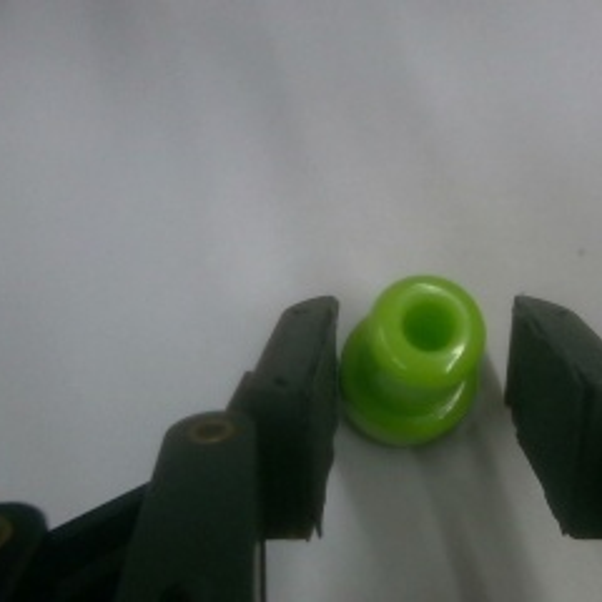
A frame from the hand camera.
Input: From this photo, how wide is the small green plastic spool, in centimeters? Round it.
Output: 2 centimeters.
